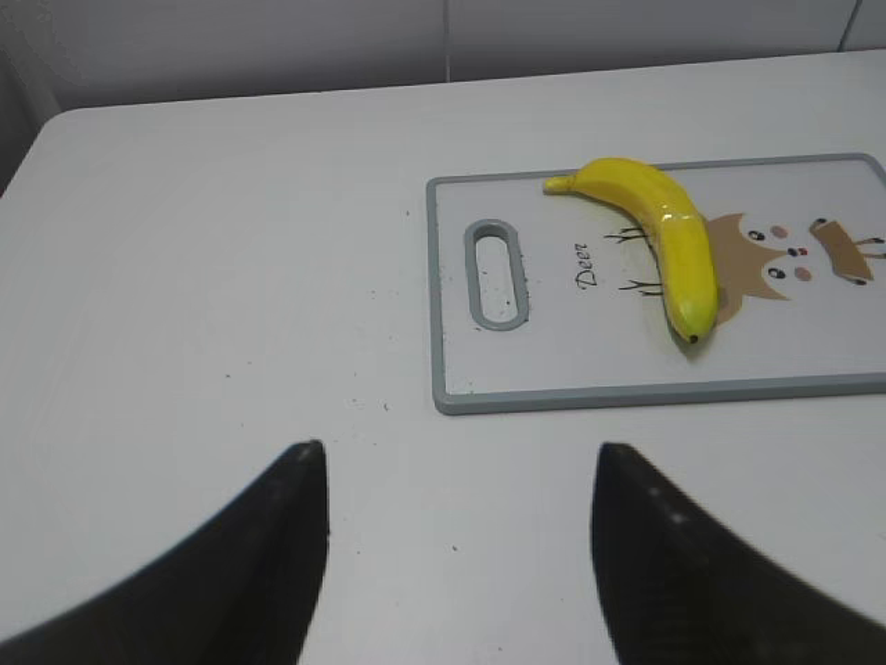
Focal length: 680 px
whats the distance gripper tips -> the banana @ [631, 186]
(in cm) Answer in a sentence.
It measures 41.4 cm.
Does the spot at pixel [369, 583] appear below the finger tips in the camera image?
Yes.
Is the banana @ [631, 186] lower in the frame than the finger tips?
No.
